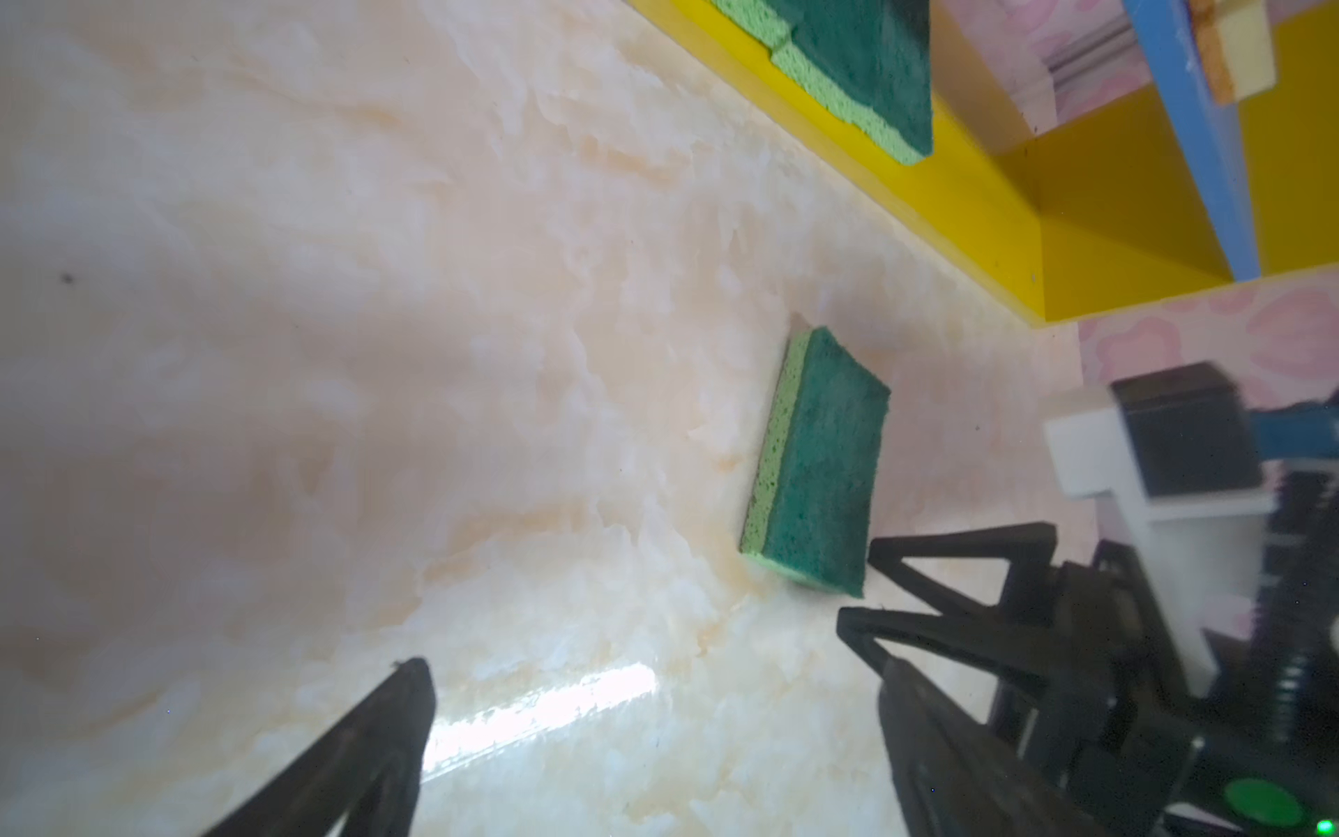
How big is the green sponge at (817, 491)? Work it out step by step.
True size ≈ 11.5 cm
Edges: (798, 581), (847, 352)
Size in the image = √((847 - 798)² + (581 - 352)²) = 234 px
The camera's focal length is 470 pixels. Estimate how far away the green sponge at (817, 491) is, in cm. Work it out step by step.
Distance from the camera = focal length × true size / size in the image = 470 × 11.5 / 234 = 23.1 cm
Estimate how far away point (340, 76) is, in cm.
14.6
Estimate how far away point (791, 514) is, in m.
0.219
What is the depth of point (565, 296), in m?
0.183
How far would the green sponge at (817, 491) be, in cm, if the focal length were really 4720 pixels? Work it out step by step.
Distance from the camera = focal length × true size / size in the image = 4720 × 11.5 / 234 = 232.0 cm
